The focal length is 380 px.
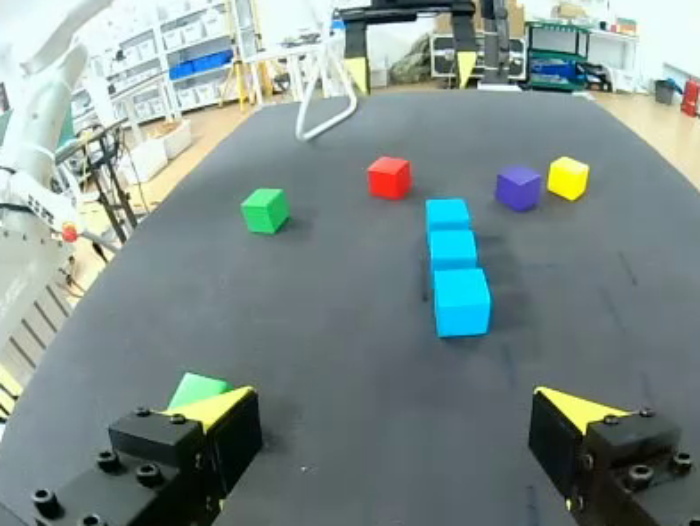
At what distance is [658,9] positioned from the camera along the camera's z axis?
268.5 cm

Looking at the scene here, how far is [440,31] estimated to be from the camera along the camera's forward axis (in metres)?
3.300

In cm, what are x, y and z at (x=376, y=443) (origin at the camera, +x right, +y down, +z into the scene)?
(1.1, 9.1, 17.6)

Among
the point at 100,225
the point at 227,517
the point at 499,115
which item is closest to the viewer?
the point at 227,517

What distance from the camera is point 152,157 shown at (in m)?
2.747

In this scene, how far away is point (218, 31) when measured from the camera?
3.629 meters

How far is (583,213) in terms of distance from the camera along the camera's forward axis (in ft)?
0.980

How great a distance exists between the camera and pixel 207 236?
1.178ft

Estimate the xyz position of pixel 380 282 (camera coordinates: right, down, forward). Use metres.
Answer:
(0.022, 0.014, 0.269)

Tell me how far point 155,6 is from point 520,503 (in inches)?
207.35

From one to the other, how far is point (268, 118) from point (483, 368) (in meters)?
0.604

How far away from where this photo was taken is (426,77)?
378.3 cm

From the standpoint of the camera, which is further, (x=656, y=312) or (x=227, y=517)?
(x=656, y=312)

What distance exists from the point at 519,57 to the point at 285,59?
2.476 meters

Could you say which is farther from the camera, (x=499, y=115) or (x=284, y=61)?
(x=284, y=61)

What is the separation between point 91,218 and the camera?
236.1 cm

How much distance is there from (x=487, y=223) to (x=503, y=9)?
2473 mm

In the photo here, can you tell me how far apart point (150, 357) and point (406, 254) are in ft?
0.695

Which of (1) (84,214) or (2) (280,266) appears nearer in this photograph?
(2) (280,266)

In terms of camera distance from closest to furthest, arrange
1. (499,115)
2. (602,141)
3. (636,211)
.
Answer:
(636,211), (602,141), (499,115)

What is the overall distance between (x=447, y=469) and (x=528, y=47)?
429.3 centimetres

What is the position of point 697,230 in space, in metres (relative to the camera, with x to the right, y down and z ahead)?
(0.337, -0.032, 0.251)

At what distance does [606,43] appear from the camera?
3.217 meters
